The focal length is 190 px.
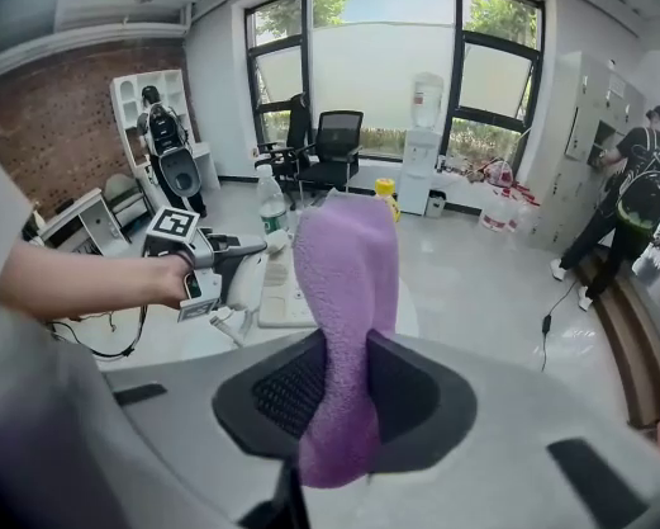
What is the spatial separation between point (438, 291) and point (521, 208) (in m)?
1.120

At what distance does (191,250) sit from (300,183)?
5.830 feet

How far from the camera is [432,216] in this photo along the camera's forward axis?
181.3 centimetres

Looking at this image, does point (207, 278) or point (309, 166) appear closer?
point (207, 278)

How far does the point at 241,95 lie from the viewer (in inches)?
77.52

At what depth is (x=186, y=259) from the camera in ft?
0.807

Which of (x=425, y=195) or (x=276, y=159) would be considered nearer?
(x=425, y=195)

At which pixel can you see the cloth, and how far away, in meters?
(345, 279), 0.098 meters

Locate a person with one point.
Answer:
[635, 203]

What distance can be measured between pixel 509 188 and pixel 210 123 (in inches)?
167.85

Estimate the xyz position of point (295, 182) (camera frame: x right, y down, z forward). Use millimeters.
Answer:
(-441, -1018, 2227)

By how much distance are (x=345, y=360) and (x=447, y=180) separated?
2260 mm

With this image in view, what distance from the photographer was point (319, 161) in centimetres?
192.9

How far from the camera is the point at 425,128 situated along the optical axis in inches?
51.72

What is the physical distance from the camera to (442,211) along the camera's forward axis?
1.914 meters

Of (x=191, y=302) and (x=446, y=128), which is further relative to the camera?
(x=446, y=128)

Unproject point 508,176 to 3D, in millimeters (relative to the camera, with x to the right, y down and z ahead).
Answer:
(1926, -885, 1414)

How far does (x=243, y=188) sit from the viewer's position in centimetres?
270.3

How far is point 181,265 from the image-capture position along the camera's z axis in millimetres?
241

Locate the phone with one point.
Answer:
(276, 286)
